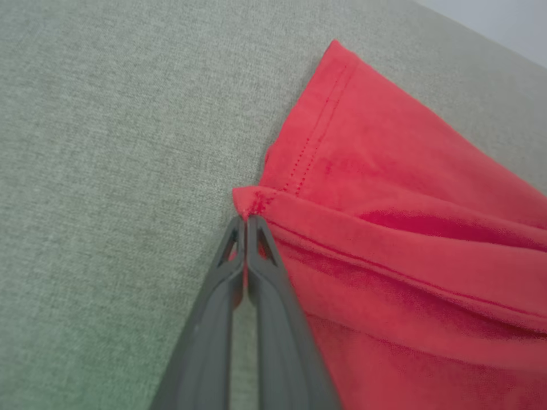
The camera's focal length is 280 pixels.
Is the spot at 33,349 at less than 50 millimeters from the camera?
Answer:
No.
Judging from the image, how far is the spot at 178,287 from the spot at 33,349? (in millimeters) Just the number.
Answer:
53
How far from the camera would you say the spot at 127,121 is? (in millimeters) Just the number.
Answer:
118
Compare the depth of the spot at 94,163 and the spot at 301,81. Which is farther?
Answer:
spot at 301,81
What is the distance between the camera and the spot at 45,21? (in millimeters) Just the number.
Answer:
126
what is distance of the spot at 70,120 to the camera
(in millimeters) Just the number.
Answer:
110
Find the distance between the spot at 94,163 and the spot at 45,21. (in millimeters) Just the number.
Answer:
88
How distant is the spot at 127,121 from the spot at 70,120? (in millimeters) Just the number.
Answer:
23
